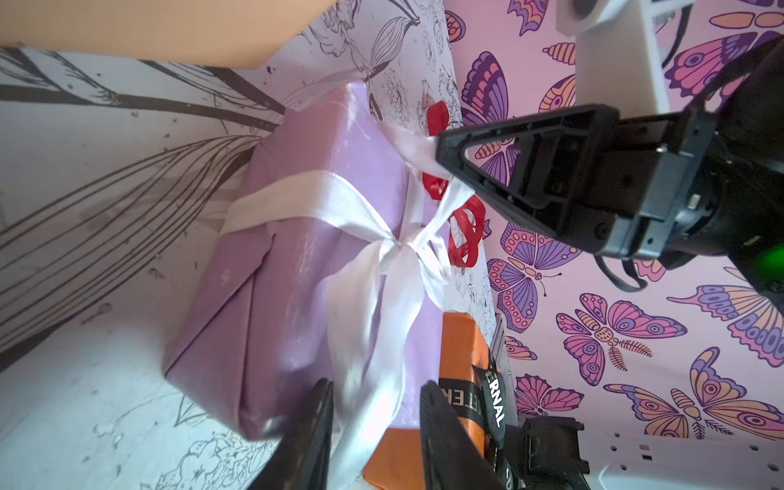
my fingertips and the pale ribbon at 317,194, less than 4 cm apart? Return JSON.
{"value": false}
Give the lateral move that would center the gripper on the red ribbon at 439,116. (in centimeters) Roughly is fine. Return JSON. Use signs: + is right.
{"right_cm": 9}
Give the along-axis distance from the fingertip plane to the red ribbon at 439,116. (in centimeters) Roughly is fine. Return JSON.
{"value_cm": 38}
